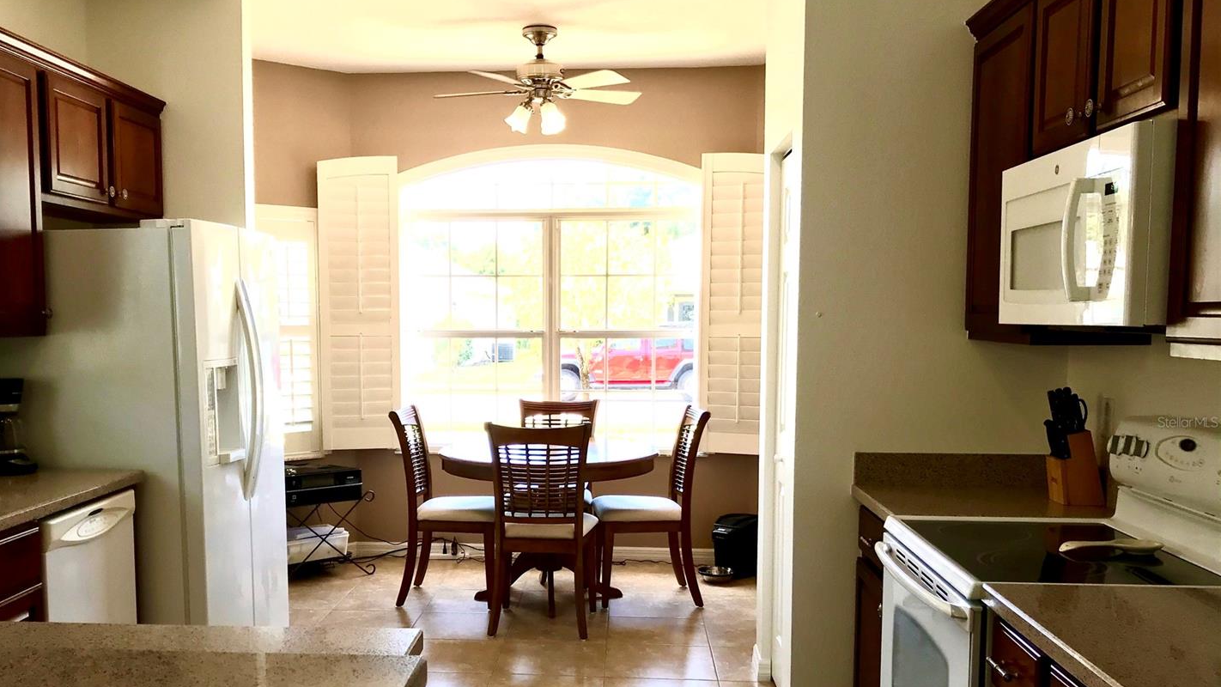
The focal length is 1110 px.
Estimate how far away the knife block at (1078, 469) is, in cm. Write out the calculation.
Opposite edges: (1084, 430), (1084, 509)
Real size ≈ 22.7 cm
Size in the image = 509 - 430 = 79 px
Depth = focal length · real size / size in the image = 1110 · 22.7 / 79 = 318.9 cm
